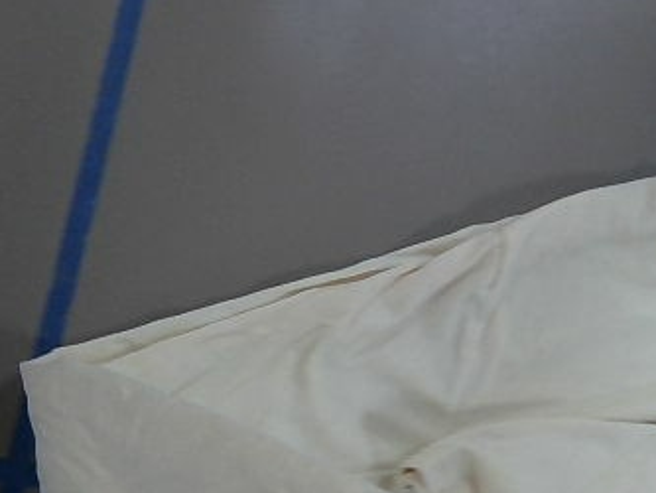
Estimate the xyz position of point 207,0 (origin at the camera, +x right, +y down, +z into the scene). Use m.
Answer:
(-0.054, -0.110, 0.428)

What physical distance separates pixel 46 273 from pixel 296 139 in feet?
0.418

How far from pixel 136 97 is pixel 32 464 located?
0.162 meters

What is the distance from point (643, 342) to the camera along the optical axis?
493 mm

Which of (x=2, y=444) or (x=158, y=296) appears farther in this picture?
(x=158, y=296)

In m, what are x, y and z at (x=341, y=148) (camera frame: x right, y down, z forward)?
(0.007, -0.046, 0.444)

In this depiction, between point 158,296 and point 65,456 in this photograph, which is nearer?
point 65,456

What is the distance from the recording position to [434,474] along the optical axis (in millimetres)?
440

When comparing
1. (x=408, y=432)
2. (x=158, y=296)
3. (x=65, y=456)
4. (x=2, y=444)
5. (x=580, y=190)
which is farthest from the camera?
(x=580, y=190)

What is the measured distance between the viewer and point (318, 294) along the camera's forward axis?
430 millimetres

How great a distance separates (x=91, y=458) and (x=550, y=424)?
0.238 metres

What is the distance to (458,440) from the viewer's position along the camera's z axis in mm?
447

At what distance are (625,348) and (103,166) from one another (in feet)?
0.936

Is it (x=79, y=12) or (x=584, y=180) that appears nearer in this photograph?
(x=79, y=12)

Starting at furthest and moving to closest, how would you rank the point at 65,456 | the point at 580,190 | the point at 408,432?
1. the point at 580,190
2. the point at 408,432
3. the point at 65,456

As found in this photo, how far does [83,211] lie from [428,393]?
18.1cm

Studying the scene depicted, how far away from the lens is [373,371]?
1.435ft

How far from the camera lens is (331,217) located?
439 millimetres

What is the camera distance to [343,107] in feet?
1.464

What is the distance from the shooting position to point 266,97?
1.421ft

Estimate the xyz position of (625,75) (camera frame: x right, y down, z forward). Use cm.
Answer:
(16.5, -9.4, 50.5)

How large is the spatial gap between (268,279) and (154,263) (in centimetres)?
5.2

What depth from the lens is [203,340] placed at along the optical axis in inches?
16.14
